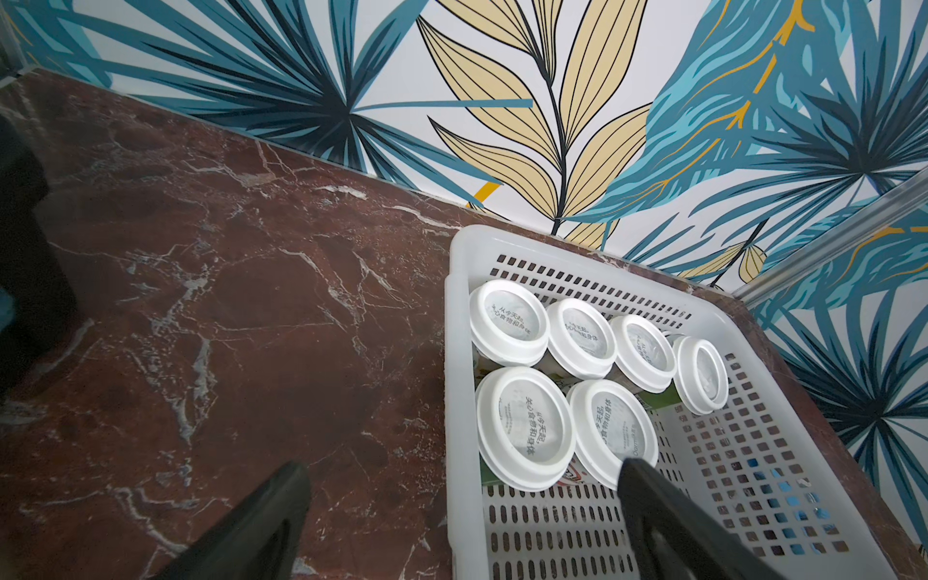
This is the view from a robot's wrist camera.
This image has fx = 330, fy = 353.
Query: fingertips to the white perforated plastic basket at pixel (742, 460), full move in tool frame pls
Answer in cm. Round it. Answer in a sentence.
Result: Go 27 cm right, 20 cm down and 15 cm forward.
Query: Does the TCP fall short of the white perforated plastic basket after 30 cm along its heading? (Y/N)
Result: N.
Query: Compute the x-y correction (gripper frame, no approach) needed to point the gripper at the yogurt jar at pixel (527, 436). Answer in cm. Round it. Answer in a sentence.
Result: The sideways and vertical offset from the gripper's axis to the yogurt jar at pixel (527, 436) is 4 cm right and 9 cm down.
